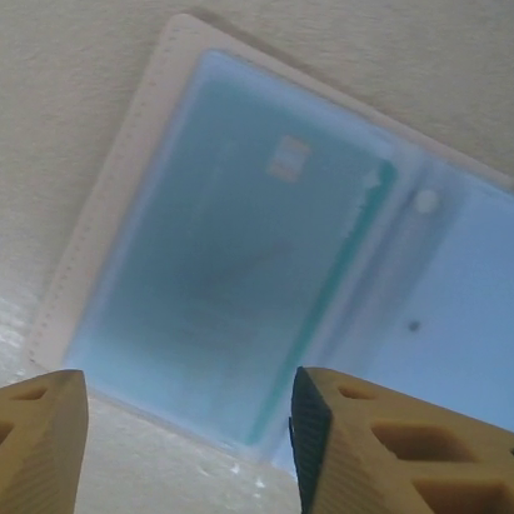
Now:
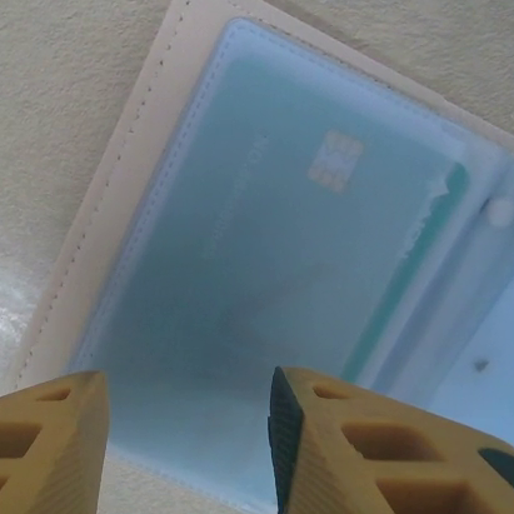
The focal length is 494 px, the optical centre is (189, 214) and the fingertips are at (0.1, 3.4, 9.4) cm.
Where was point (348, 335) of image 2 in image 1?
[303, 299]
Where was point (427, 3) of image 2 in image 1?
[361, 36]
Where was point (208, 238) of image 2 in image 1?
[188, 221]
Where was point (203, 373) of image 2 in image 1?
[186, 329]
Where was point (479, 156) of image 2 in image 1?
[405, 156]
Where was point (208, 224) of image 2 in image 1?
[189, 209]
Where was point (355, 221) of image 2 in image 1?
[305, 207]
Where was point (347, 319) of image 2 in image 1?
[301, 286]
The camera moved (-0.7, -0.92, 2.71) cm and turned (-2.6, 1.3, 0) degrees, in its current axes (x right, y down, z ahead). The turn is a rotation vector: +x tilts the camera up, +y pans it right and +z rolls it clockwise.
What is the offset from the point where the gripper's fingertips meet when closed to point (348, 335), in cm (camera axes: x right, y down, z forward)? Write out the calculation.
In image 1: (303, 299)
Lens distortion: small
Without the rotation = (303, 299) rotated by (2.6, -1.3, 0) degrees = (291, 276)
Shift in y = 276 - 335 = -59 px
Pixels from centre = 276 - 214 = 62 px
Depth = (focal length * move down - pixels from centre * move ahead) / shift = (494 * (-0.92) - 62 * 2.71) / (-59) = (-454.48 - 168.02) / (-59) = -622.5 / (-59) = 10.6 cm
Right of the camera = (x - centre x) * depth / focal length = (348 - 189) * 10.6 / 494 = 3.4 cm
Down from the camera = (y - centre y) * depth / focal length = (335 - 214) * 10.6 / 494 = 2.6 cm
Offset = (right, down, depth) - fingertips = (3.4, 2.6, 10.6) - (0.1, 3.4, 9.4) = (3.3, -0.8, 1.2) cm
Is that point where the fingertips would close? maybe
